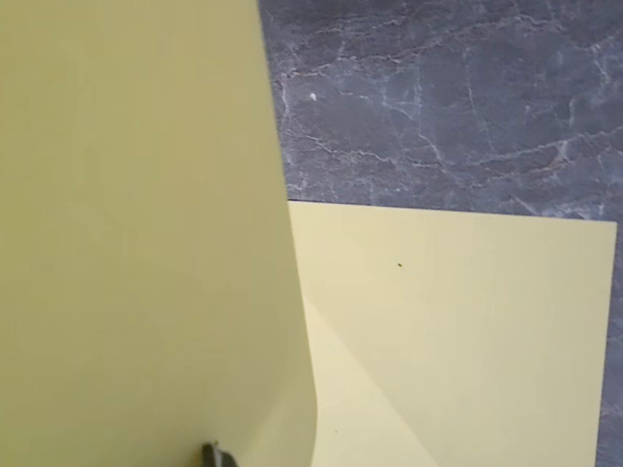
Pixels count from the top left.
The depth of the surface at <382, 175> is 12.5 inches.
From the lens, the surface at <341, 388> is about 12.9 inches away.
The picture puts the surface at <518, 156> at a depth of 12.2 inches.
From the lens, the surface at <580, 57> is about 12.0 inches away.
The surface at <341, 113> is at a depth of 12.5 inches.
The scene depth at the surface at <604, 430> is 12.5 inches.
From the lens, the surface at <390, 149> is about 12.4 inches away.
